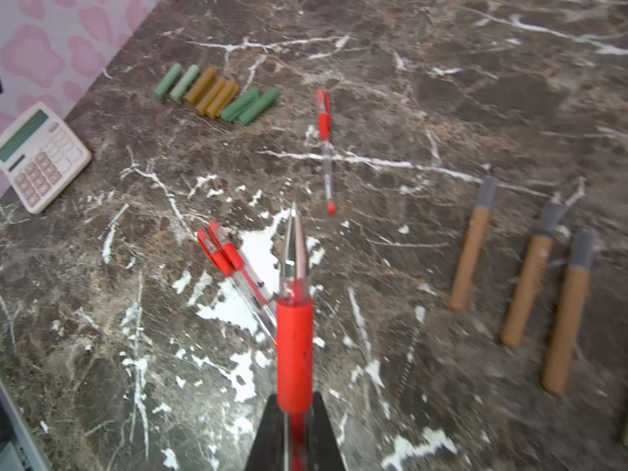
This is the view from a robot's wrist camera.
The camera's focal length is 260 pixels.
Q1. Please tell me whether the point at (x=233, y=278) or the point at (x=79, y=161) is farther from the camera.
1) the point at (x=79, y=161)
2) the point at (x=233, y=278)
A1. 1)

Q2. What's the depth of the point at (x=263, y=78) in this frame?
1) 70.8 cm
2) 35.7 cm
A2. 2)

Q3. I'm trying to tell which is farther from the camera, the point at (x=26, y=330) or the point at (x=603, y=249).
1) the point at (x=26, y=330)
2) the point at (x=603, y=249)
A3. 1)

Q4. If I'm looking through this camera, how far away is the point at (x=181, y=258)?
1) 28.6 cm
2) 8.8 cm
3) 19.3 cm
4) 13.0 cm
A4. 1)

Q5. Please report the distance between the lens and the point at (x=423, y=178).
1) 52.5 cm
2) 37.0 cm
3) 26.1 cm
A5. 3)

